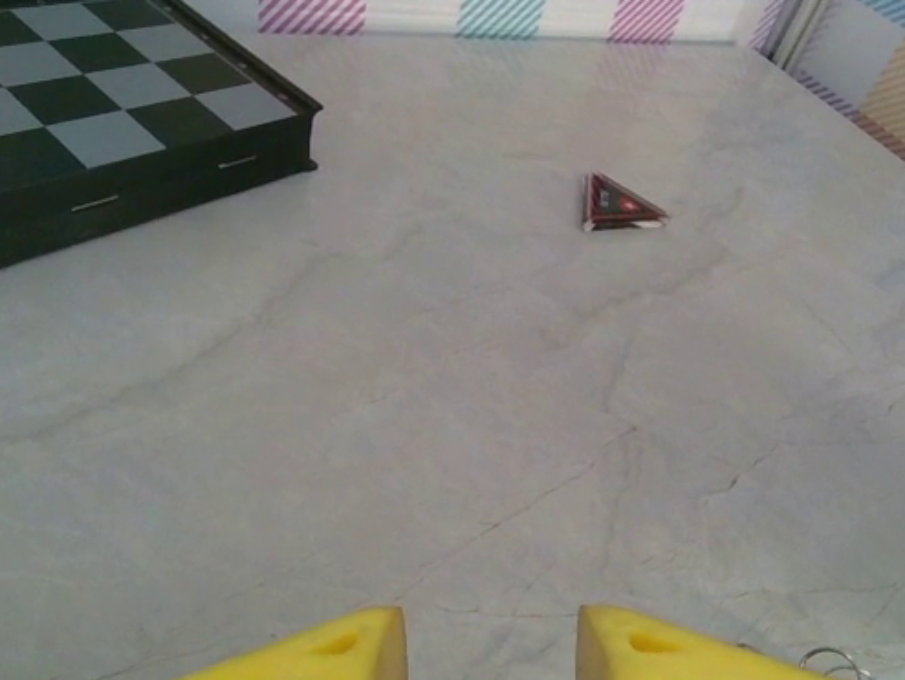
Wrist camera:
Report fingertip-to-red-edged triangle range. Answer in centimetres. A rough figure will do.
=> 43
